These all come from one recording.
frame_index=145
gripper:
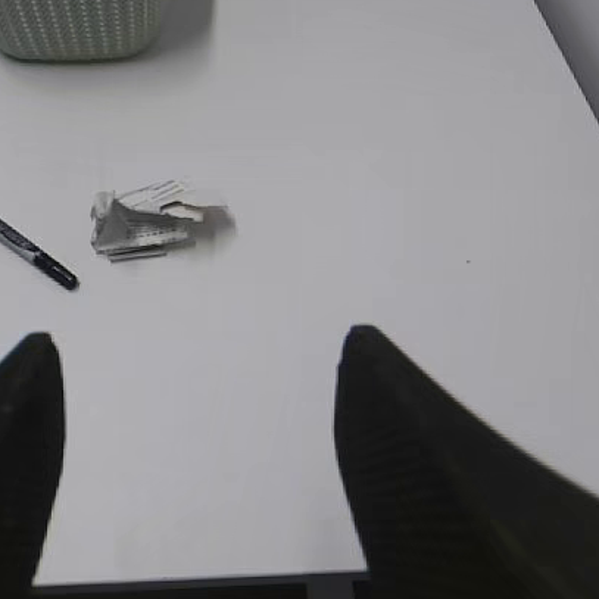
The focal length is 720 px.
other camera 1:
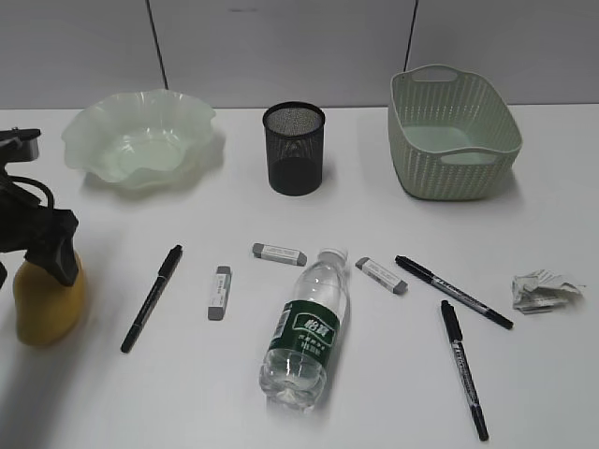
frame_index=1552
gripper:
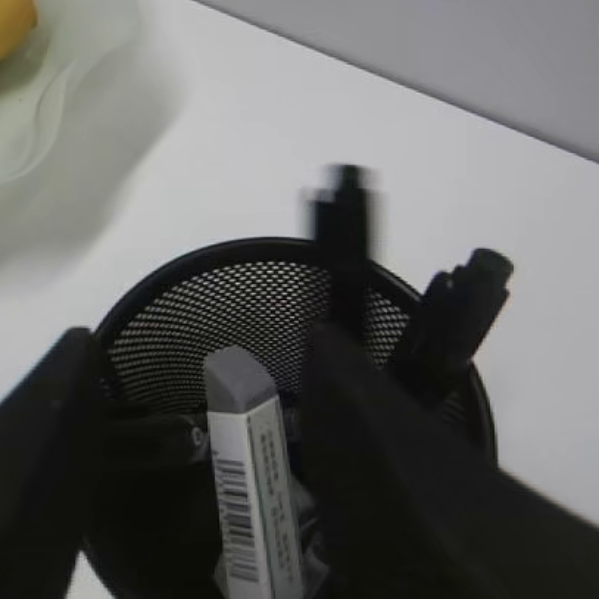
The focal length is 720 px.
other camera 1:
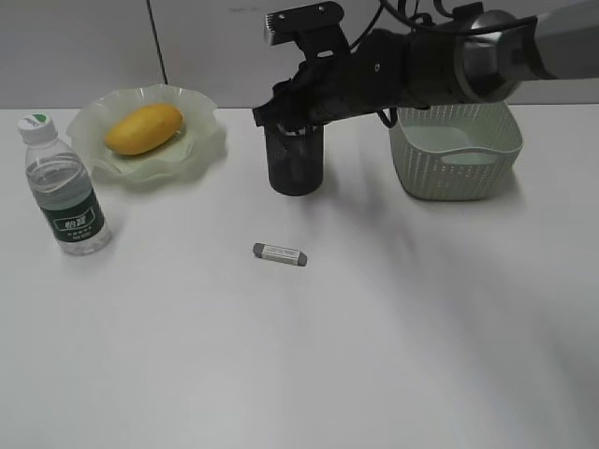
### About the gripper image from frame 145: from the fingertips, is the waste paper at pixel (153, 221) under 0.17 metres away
No.

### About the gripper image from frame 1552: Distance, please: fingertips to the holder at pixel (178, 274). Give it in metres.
Approx. 0.045 metres.

